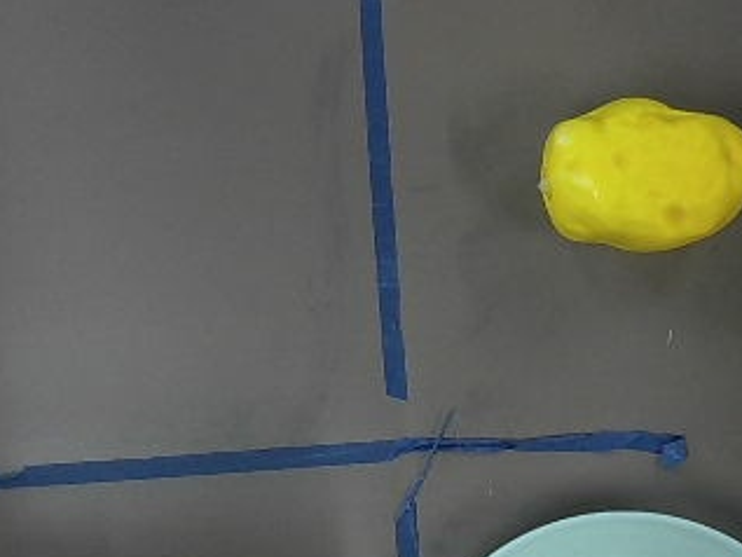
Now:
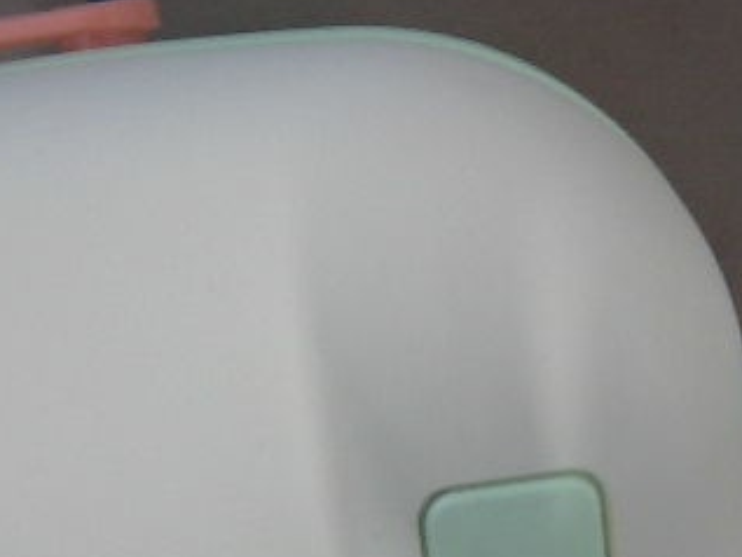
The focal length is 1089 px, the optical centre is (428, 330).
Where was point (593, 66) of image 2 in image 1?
out of view
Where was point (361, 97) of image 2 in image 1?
out of view
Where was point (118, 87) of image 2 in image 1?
out of view
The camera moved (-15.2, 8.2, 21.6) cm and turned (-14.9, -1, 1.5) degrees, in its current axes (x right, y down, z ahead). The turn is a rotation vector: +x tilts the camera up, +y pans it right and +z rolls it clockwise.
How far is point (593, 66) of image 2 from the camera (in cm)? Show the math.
Same point in image 1: out of view, so can't triangulate
Depth by eye ≈ 31.2 cm
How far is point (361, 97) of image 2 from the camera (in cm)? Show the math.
Same point in image 1: out of view, so can't triangulate
Depth by eye ≈ 14.6 cm
